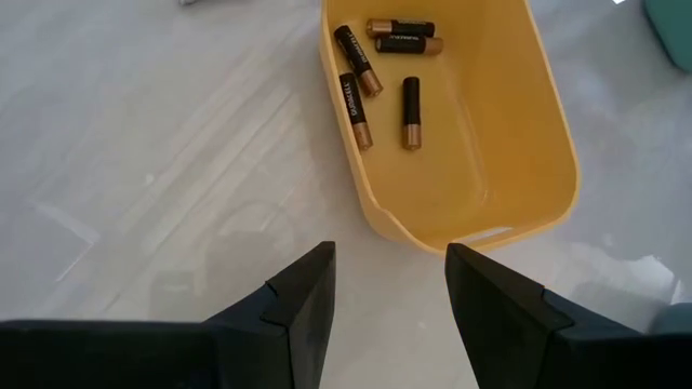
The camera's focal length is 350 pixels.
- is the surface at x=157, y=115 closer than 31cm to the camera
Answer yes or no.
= Yes.
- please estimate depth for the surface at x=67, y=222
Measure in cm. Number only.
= 15.7
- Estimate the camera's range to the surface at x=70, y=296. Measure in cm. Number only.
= 15.3
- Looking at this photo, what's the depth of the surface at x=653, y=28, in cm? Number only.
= 30.4
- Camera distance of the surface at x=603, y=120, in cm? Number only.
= 26.8
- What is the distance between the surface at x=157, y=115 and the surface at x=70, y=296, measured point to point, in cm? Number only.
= 9.2
